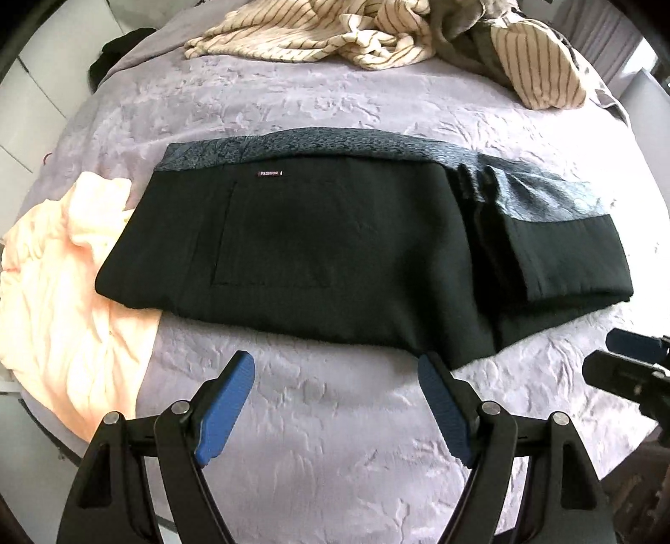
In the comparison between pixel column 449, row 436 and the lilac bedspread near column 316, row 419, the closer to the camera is pixel column 449, row 436.
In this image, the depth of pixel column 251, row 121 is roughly 26 cm.
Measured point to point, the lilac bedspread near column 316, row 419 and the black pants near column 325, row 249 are 13 cm apart.
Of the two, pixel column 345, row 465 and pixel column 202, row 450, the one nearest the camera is pixel column 202, row 450.
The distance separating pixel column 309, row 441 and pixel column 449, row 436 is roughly 14 cm.
